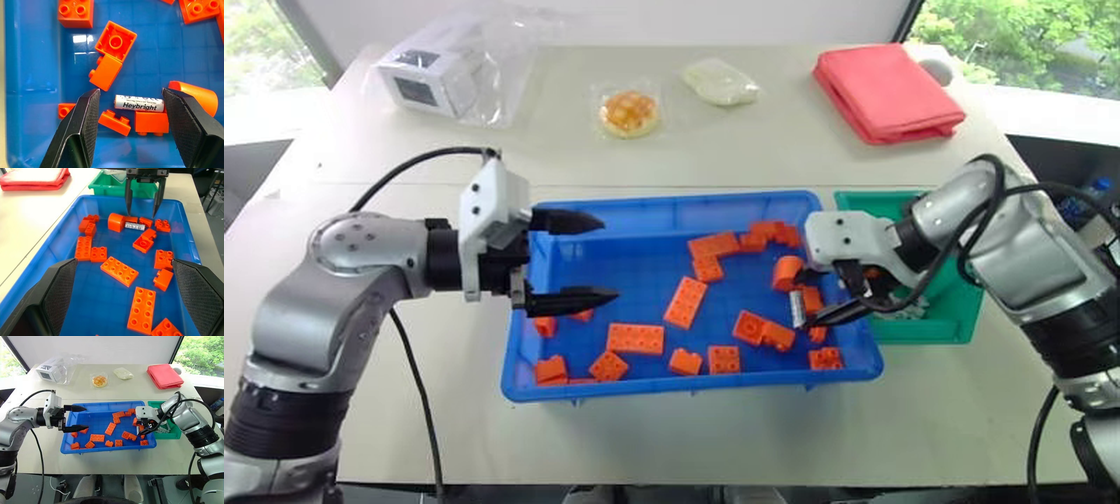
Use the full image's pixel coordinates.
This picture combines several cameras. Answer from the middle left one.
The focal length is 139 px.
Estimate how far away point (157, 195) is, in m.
0.261
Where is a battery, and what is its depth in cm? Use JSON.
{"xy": [134, 226], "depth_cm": 30.5}
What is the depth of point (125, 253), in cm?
26.5
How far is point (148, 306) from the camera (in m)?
0.185
